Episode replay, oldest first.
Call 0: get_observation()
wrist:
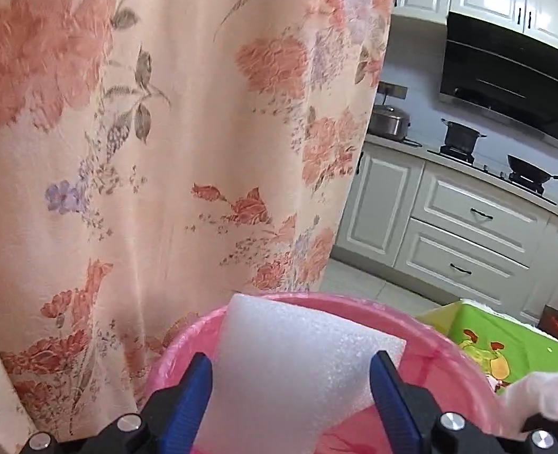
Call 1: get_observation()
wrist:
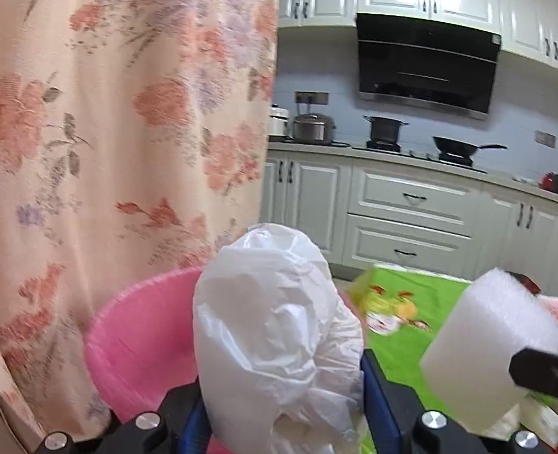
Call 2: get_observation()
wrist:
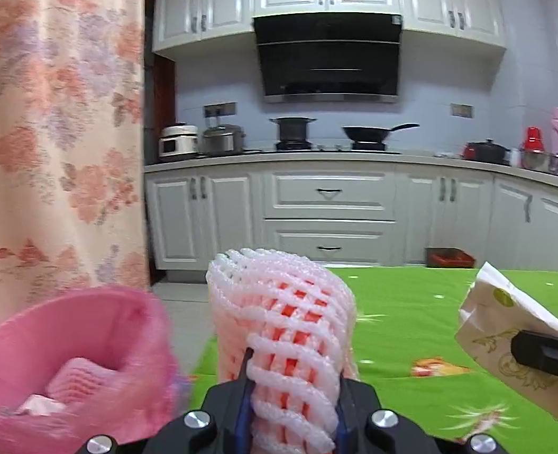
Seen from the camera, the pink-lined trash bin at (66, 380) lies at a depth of 29.3 centimeters.
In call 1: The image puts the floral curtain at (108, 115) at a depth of 35.1 centimeters.
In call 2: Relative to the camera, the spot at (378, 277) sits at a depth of 52.8 centimeters.
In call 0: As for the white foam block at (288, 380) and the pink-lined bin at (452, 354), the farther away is the pink-lined bin.
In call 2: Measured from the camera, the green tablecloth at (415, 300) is 43.8 centimeters away.
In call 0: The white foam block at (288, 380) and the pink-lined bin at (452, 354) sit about 20.0 centimeters from each other.
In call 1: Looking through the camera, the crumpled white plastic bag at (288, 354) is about 8.1 centimeters away.
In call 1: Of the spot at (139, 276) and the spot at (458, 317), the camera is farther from the spot at (139, 276).
